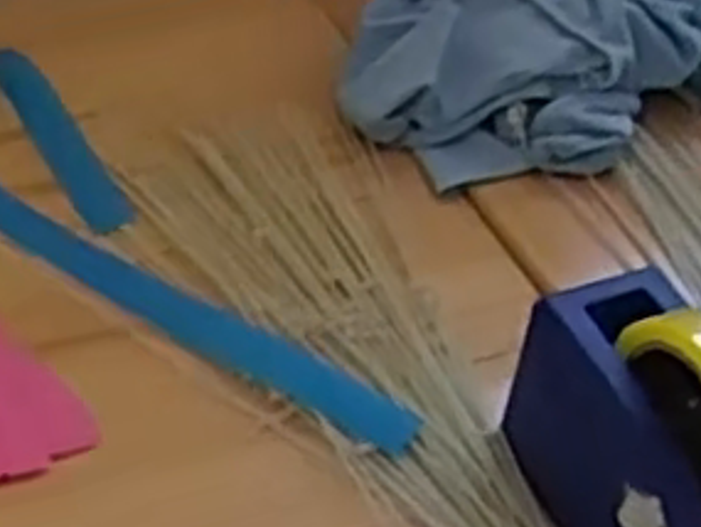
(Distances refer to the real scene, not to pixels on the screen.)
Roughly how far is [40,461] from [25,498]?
26 mm

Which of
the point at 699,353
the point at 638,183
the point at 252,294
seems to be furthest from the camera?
the point at 638,183

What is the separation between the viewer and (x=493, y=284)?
2.572ft

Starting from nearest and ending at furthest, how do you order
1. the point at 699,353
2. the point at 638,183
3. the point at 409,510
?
the point at 699,353, the point at 409,510, the point at 638,183

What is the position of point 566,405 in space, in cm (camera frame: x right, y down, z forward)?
(9.3, 6.1, 64.5)

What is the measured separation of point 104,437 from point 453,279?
0.669 feet

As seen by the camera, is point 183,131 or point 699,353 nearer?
point 699,353

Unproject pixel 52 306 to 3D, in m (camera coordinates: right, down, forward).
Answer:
(-0.148, 0.022, 0.754)

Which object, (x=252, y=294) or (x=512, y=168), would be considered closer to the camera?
(x=252, y=294)

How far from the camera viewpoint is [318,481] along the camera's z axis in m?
0.681

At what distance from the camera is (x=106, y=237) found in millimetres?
803

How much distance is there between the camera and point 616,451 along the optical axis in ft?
2.025

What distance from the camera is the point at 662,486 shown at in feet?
1.966

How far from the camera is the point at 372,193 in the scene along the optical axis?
33.09 inches

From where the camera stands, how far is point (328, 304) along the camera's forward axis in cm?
75.8

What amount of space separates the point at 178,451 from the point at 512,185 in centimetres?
26.7

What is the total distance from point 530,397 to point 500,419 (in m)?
0.039

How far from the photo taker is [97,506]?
2.138 feet

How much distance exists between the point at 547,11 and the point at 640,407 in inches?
13.25

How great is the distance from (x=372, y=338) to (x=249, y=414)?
0.075m

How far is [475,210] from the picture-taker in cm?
83.7

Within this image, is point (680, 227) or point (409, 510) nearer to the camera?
point (409, 510)

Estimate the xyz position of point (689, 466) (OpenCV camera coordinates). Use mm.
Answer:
(136, 81, 600)
